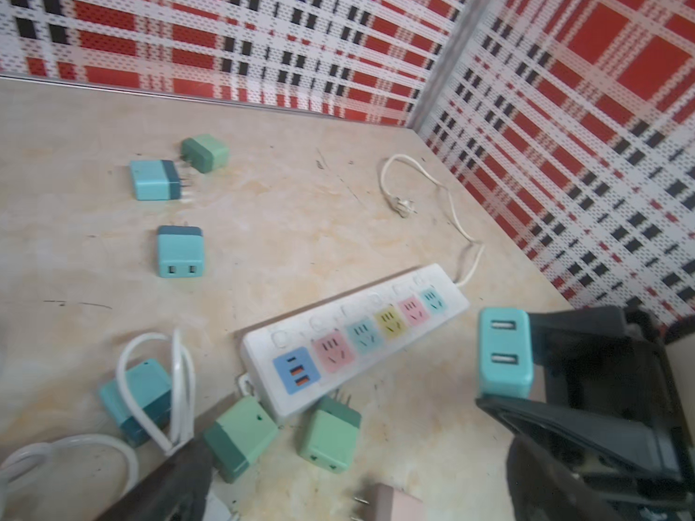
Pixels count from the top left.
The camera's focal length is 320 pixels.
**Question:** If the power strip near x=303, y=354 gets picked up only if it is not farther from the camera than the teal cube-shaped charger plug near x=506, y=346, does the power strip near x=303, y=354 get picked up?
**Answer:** no

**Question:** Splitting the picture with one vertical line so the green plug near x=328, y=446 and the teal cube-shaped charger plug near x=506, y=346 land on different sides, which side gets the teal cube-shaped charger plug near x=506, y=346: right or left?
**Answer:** right

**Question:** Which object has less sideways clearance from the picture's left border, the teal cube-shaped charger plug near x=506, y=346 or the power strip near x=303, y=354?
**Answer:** the power strip

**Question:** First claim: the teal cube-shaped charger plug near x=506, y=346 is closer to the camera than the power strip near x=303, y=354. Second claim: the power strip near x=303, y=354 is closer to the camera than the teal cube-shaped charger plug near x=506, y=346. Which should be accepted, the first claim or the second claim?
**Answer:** the first claim

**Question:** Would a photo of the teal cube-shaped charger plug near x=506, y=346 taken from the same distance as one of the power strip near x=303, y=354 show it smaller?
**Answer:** yes

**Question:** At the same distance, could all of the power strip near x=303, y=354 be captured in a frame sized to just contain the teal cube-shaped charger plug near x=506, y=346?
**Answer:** no

